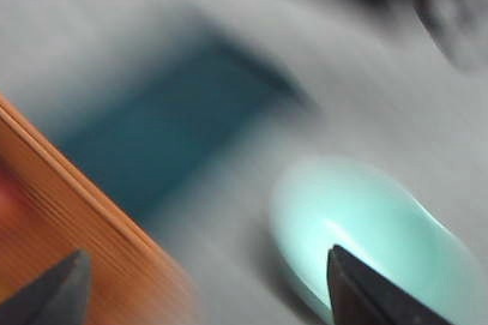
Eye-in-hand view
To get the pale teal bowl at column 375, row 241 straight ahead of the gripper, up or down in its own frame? For pointing at the pale teal bowl at column 375, row 241, the required vertical shift in gripper coordinates is down.
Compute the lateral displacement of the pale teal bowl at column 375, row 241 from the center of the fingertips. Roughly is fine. Measured sideways from the fingers, the position of the pale teal bowl is 13 centimeters right.
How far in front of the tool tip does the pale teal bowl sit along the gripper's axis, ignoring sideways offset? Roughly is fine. The axial distance from the jaws to the pale teal bowl is 27 centimeters.
